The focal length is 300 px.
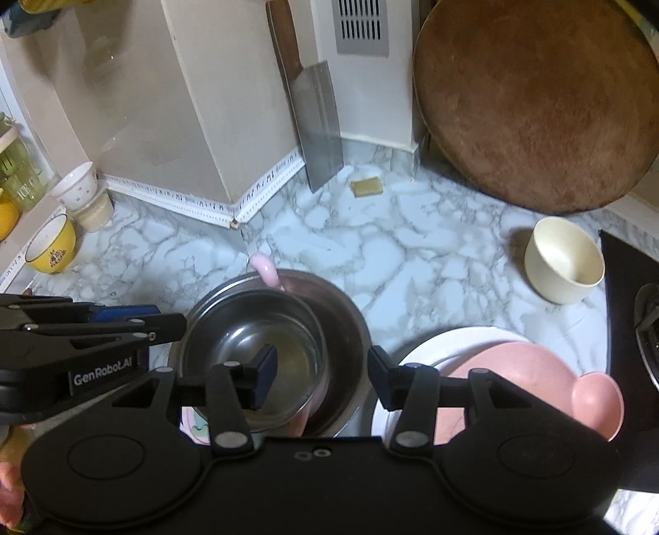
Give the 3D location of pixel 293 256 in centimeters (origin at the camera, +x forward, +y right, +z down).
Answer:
(40.2, -4.0, -3.1)

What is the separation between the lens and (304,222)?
1.442ft

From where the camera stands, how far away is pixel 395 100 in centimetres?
39.0

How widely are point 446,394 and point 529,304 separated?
0.315 m

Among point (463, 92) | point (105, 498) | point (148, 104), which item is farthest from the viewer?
point (463, 92)

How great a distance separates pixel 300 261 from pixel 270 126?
186mm

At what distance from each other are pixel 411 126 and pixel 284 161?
0.199 metres

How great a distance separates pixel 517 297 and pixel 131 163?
61.0 cm

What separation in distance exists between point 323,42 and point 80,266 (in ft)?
1.917

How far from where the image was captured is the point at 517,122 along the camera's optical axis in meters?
0.310

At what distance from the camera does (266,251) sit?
411 mm

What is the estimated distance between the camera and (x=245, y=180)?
0.366 m

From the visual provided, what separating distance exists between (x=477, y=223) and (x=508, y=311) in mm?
151

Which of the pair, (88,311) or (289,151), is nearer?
(88,311)

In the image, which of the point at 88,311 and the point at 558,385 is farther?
the point at 558,385

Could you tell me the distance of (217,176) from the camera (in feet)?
1.081

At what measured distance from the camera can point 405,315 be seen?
0.330 metres

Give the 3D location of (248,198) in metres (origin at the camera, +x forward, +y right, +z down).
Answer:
(0.382, -0.097, -0.105)

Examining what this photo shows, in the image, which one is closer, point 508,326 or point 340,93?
point 508,326

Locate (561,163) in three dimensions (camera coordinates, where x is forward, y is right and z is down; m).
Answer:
(0.316, 0.341, -0.167)

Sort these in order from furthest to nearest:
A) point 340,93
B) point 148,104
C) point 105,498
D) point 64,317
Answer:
point 340,93, point 148,104, point 64,317, point 105,498

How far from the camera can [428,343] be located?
270 millimetres

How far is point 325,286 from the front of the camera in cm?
29.6
